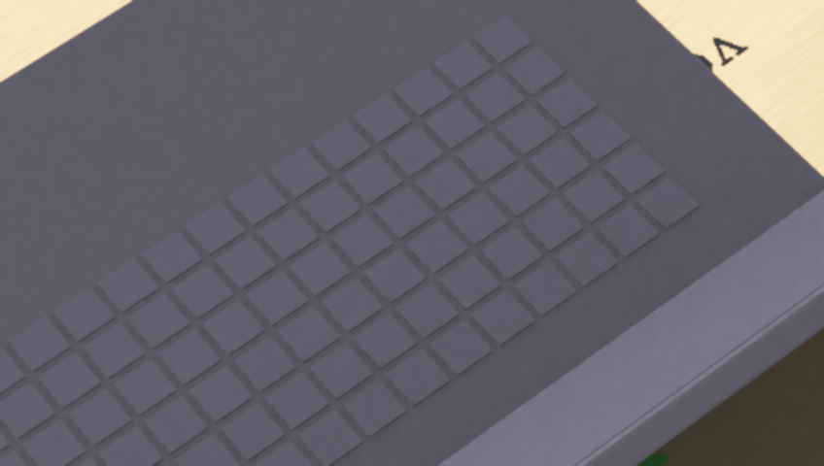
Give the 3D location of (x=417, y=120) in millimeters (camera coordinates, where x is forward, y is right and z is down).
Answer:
(966, 2, -41)

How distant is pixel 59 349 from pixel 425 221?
13.8 centimetres

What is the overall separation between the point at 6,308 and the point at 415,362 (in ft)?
0.486

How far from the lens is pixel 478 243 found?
0.936 m

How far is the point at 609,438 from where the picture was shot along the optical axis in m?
0.690

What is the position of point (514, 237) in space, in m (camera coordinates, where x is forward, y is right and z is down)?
(0.936, 0.037, 0.002)

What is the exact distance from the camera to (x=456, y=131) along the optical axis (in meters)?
0.962

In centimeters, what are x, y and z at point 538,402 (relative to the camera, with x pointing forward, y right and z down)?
(87.2, 4.2, 5.7)

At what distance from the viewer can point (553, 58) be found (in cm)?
97.9

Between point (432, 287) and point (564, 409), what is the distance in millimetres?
126

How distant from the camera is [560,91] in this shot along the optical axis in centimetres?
96.9

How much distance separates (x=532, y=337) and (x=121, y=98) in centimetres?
18.5

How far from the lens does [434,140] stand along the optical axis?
961 mm

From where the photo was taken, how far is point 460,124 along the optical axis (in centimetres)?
96.3

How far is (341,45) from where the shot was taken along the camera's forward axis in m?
0.986

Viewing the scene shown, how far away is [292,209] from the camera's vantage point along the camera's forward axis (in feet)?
3.105

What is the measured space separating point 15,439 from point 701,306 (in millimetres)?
242

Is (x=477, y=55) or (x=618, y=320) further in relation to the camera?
(x=477, y=55)

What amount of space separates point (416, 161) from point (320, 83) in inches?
2.04

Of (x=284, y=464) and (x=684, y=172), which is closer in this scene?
(x=284, y=464)
